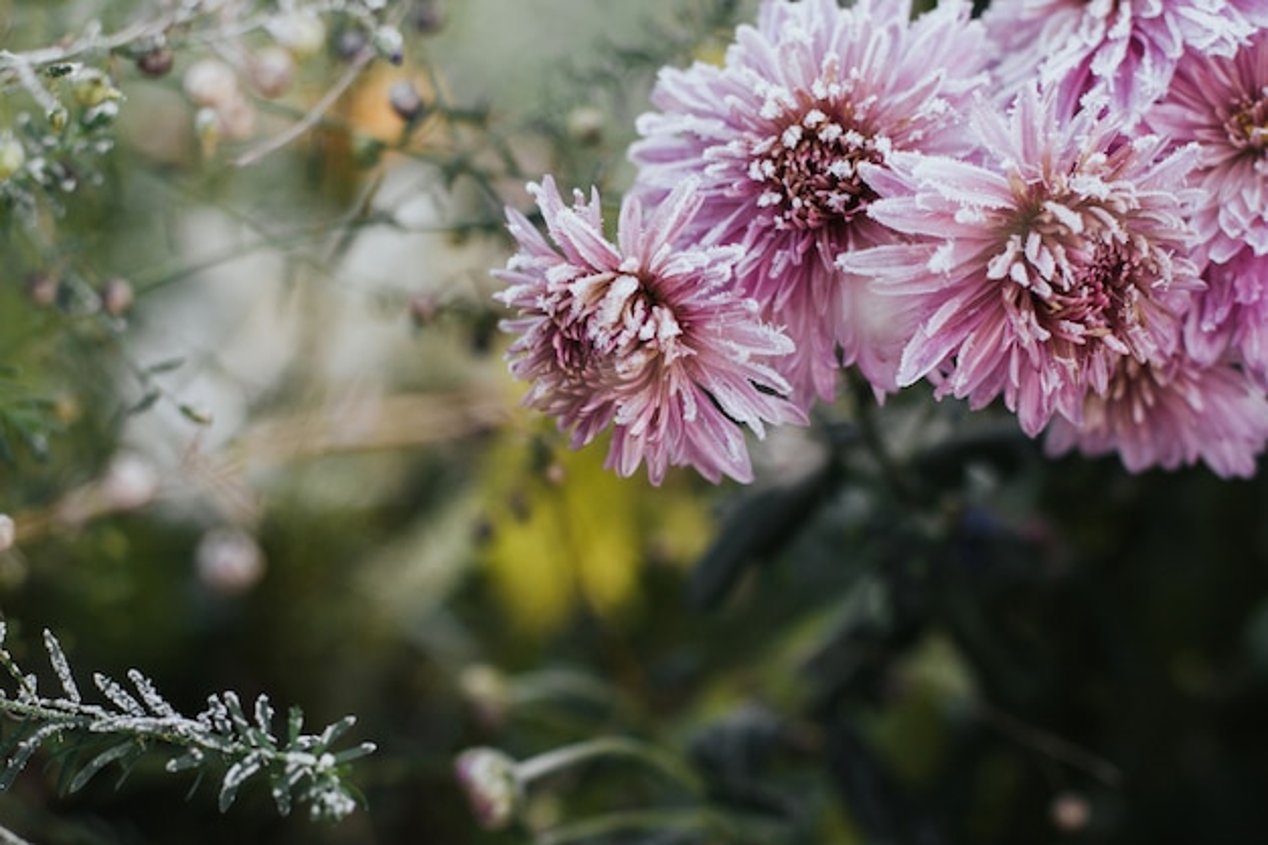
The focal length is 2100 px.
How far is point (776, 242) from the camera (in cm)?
33.0
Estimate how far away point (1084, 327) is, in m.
0.317
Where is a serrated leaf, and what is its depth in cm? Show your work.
Position in the image: (756, 533)
Edges: (691, 594), (833, 465)
Size in pixels = sqrt((833 - 691)^2 + (594 - 465)^2) = 192 px
Physical size ≈ 4.1 cm
Depth = focal length * physical size / size in pixels = 2100 * 4.1 / 192 = 44.8 cm
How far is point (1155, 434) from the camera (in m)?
0.365
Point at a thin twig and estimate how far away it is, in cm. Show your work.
Position in the image: (310, 114)
Edges: (240, 167), (373, 55)
Size in pixels = sqrt((373 - 240)^2 + (167 - 55)^2) = 174 px
Physical size ≈ 3.0 cm
Depth = focal length * physical size / size in pixels = 2100 * 3.0 / 174 = 36.2 cm
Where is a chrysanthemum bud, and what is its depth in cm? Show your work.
Position in the image: (491, 785)
Edges: (472, 748), (507, 823)
Size in pixels = sqrt((507 - 472)^2 + (823 - 748)^2) = 83 px
Physical size ≈ 1.6 cm
Depth = focal length * physical size / size in pixels = 2100 * 1.6 / 83 = 40.5 cm
